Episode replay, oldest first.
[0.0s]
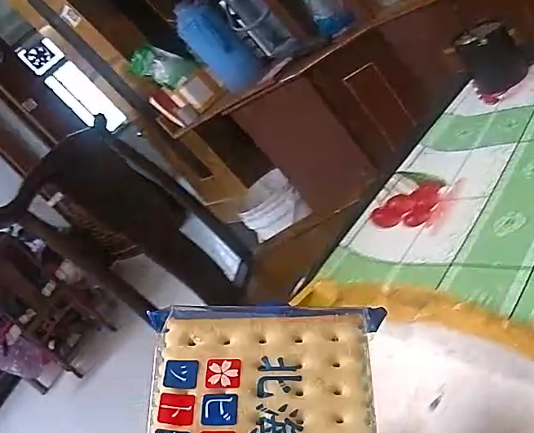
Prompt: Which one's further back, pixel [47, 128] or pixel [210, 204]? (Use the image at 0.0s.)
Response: pixel [47, 128]

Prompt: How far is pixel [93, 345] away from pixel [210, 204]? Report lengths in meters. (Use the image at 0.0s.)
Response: 1.46

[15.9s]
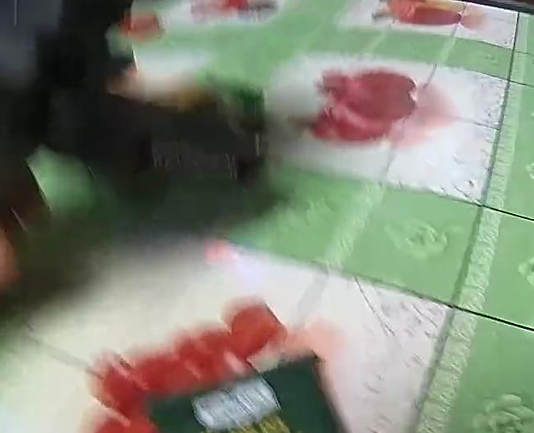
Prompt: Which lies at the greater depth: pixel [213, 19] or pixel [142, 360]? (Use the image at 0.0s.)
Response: pixel [142, 360]

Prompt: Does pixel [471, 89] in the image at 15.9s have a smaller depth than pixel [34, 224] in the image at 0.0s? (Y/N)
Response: Y

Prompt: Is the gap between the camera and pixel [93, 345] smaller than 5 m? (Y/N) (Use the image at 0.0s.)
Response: Y

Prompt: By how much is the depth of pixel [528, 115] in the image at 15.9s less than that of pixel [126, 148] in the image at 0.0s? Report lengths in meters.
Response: 0.86

